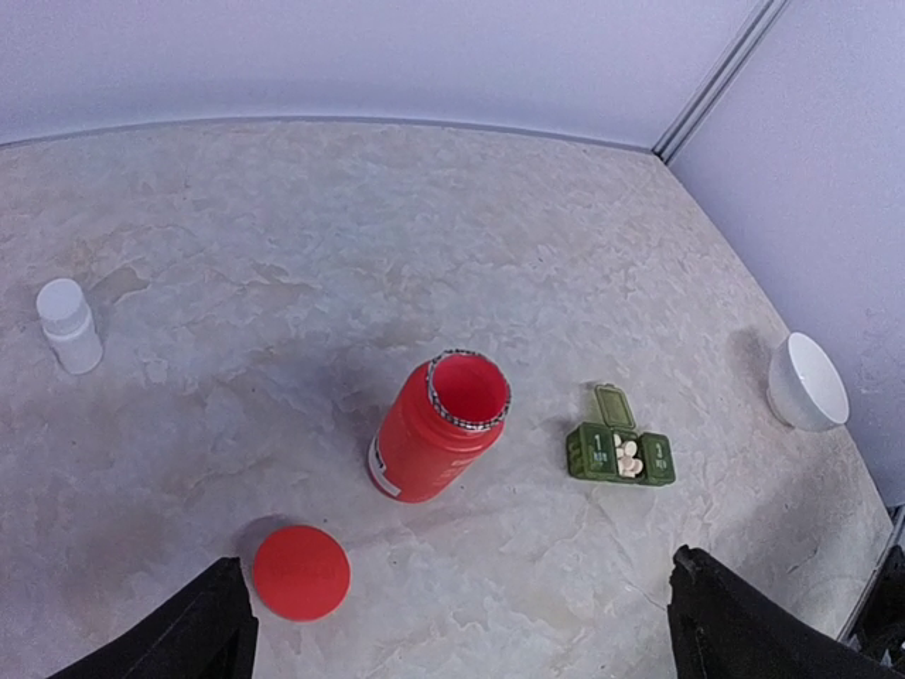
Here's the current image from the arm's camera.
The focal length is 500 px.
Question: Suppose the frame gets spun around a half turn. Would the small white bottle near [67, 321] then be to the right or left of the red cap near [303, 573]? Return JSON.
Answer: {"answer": "right"}

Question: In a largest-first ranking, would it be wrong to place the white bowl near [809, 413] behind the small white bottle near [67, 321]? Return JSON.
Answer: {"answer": "yes"}

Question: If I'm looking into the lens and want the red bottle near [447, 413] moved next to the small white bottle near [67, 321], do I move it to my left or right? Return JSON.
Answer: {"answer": "right"}

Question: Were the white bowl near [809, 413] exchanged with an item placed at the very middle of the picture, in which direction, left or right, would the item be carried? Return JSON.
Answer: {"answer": "right"}

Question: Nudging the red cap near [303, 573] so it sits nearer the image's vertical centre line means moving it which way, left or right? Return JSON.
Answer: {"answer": "right"}

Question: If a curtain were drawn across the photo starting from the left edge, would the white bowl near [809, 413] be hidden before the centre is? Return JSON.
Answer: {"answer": "no"}

